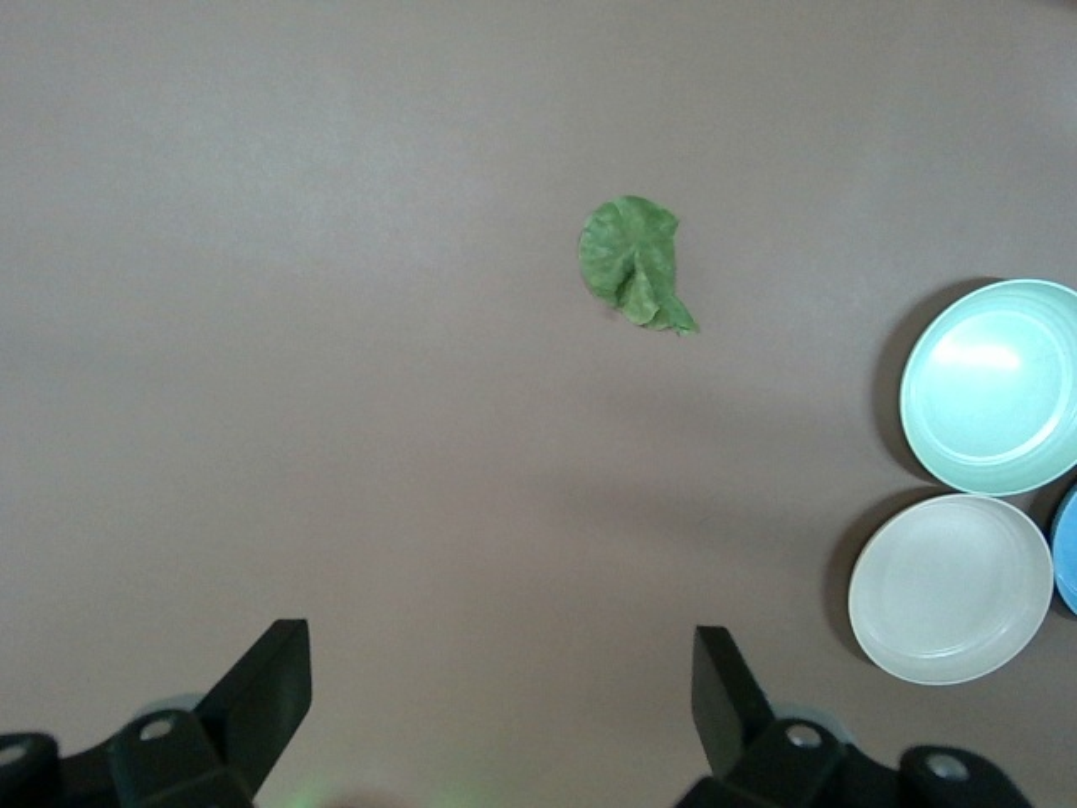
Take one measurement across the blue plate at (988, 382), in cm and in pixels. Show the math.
Physical span ≈ 19.2 cm
Edge pixels: (988, 287), (988, 494)
Span in pixels = 494 - 287 = 207 px
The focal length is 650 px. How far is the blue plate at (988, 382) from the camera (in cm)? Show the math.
Distance from the camera = focal length * physical span / span in pixels = 650 * 19.2 / 207 = 60.3 cm
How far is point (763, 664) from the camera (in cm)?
65.5
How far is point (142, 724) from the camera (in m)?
0.104
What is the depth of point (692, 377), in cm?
59.8
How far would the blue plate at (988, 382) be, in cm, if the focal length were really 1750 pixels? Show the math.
Distance from the camera = focal length * physical span / span in pixels = 1750 * 19.2 / 207 = 162.3 cm
